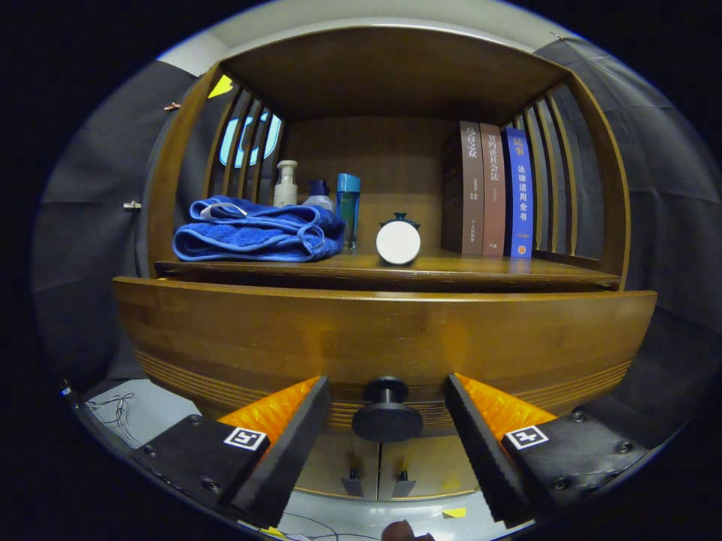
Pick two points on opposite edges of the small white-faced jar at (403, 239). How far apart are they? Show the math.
True size ≈ 3.8 cm
Opposite edges: (375, 239), (420, 239)
Size in pixels = 420 - 375 = 45 px
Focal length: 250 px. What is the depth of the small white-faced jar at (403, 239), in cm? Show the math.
Distance = focal length × true size / size in pixels = 250 × 3.8 / 45 = 21.1 cm
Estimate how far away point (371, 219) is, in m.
0.515
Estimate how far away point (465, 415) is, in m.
0.102
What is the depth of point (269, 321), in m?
0.134
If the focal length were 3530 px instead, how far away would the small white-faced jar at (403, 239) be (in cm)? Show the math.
Distance = focal length × true size / size in pixels = 3530 × 3.8 / 45 = 298.1 cm
